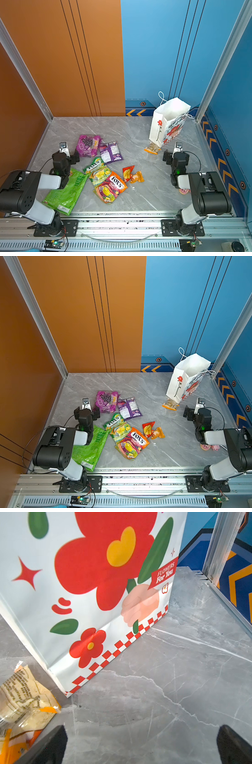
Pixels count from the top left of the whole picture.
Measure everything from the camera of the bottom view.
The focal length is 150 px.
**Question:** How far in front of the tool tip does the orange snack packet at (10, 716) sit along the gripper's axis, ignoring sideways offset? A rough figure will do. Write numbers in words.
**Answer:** four centimetres

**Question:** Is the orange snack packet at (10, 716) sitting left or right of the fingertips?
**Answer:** left

